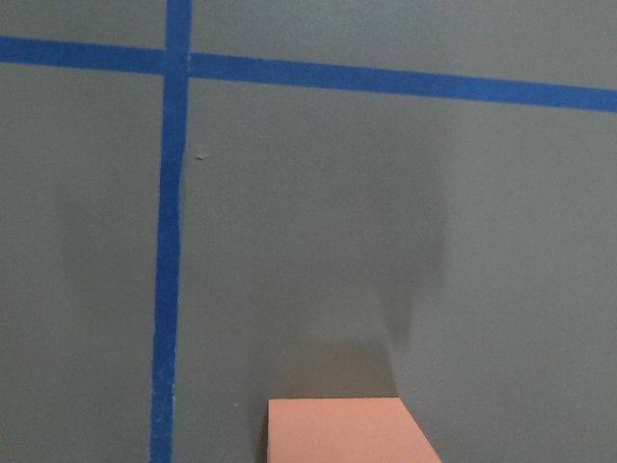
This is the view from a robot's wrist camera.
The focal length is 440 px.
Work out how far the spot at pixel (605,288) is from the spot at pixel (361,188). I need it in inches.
5.1
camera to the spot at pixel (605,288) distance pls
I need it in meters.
0.214
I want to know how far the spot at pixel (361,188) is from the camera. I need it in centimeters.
19.8
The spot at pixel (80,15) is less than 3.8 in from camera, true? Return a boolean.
false
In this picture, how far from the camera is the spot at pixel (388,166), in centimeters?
19.8
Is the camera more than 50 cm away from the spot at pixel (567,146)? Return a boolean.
false
